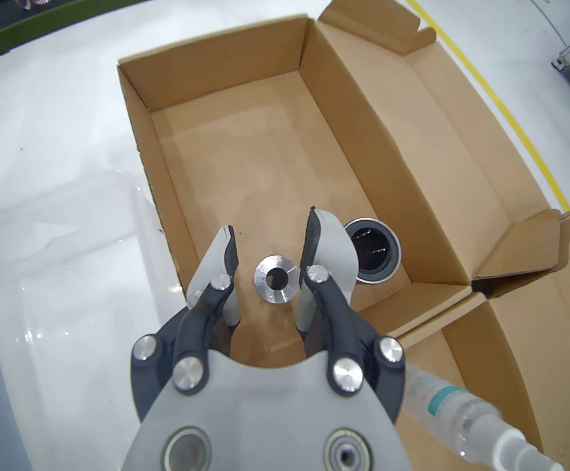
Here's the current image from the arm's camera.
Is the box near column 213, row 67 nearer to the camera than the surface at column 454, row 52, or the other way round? The box near column 213, row 67.
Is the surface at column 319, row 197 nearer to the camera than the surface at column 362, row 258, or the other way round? The surface at column 362, row 258.
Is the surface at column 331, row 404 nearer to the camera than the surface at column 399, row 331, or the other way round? The surface at column 331, row 404.
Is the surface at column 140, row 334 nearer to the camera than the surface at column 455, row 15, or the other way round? The surface at column 140, row 334.
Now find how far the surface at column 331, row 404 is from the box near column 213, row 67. 30.4 cm.
